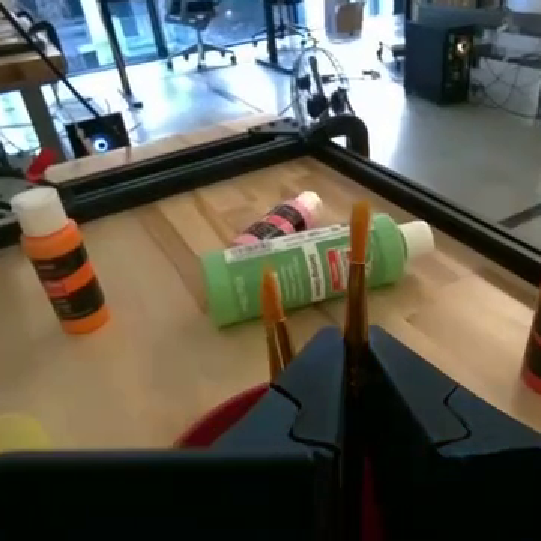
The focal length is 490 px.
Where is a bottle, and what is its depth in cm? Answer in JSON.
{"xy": [51, 239], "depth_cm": 29.9}
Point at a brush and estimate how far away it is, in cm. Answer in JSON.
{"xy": [355, 331], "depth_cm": 9.9}
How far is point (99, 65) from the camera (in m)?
4.080
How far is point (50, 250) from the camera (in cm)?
30.0
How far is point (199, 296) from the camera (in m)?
0.362
